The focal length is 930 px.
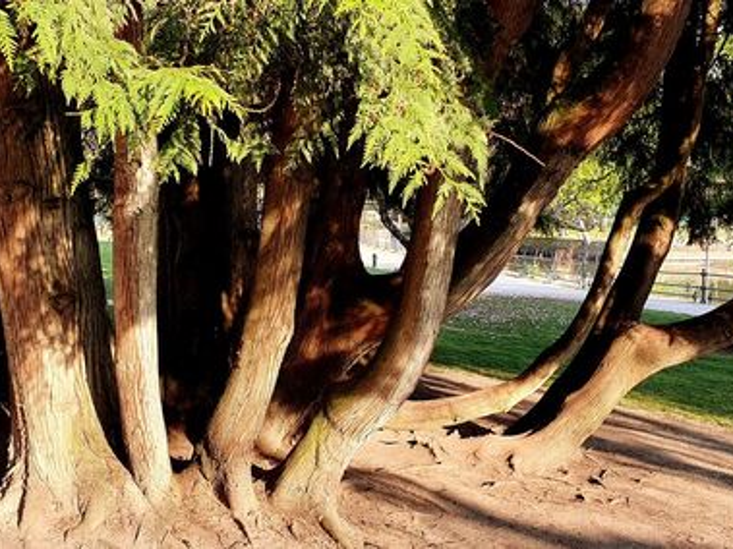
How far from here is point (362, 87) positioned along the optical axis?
314 centimetres

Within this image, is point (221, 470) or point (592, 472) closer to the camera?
point (221, 470)

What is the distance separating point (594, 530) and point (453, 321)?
14.2m

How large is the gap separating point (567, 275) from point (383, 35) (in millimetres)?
34056

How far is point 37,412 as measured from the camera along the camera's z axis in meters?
5.12

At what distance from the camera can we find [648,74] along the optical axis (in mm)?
5243

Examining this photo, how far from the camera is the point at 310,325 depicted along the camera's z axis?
688 centimetres

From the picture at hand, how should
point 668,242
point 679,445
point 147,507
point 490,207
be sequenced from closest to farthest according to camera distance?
point 147,507 → point 490,207 → point 668,242 → point 679,445

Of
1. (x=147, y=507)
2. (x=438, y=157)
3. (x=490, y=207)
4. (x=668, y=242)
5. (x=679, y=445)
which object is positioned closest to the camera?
(x=438, y=157)

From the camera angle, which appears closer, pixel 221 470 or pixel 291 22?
pixel 291 22

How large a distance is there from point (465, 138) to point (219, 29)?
40.4 inches

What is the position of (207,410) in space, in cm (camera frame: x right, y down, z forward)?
(-125, 108, 727)

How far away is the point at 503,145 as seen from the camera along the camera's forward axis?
25.6ft

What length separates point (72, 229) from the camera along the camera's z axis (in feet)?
17.2

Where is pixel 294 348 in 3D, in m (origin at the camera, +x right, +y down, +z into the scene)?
(-0.54, 0.56, 6.92)

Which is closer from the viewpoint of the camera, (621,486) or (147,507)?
(147,507)

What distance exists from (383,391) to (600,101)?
2077 mm

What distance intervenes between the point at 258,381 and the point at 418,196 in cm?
143

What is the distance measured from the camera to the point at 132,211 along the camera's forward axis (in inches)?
177

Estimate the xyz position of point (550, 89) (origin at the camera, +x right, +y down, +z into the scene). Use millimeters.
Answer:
(1304, -1314, 6688)

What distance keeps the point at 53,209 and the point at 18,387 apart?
105 cm

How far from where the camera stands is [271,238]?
5263mm

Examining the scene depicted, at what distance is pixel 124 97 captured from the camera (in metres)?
2.75
